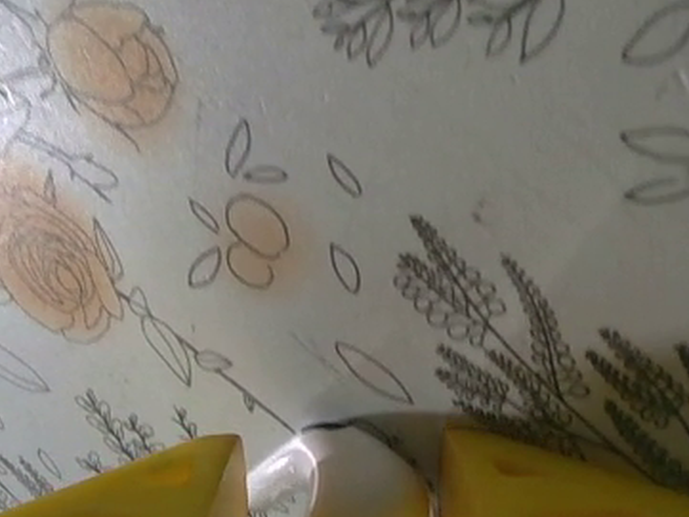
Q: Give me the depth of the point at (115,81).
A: 8.8 cm.
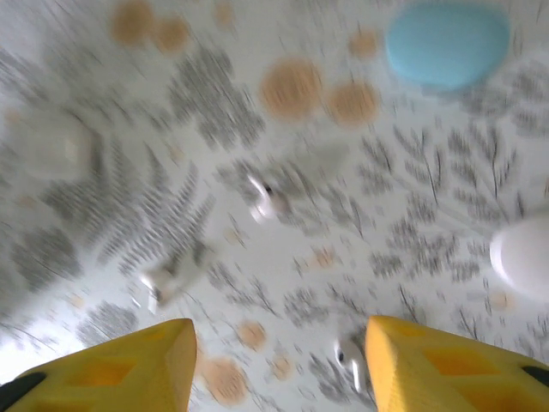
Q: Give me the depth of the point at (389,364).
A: 7.6 cm.
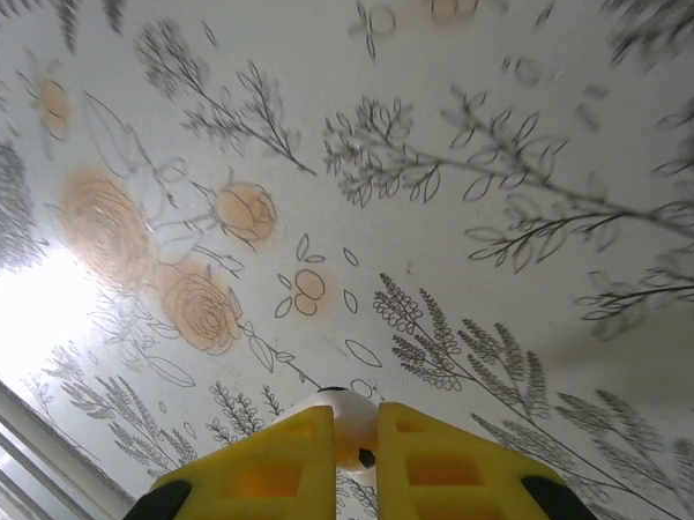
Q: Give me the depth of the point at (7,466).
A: 23.3 cm.
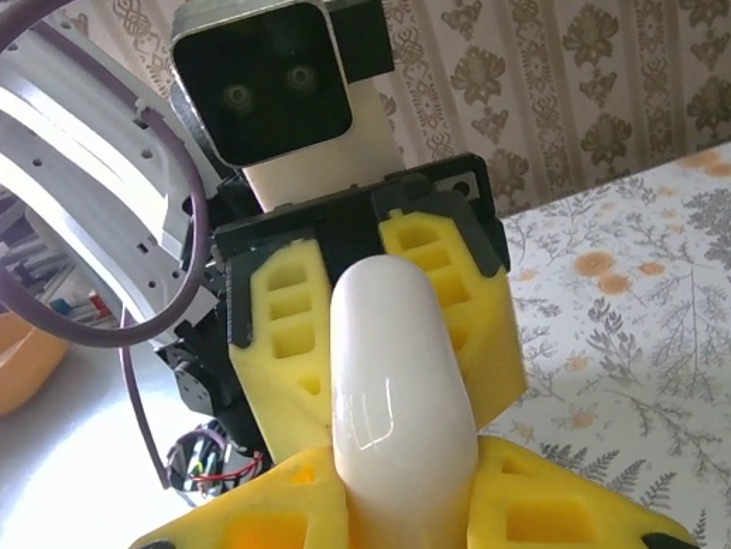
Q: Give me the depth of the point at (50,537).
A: 52.4 cm.
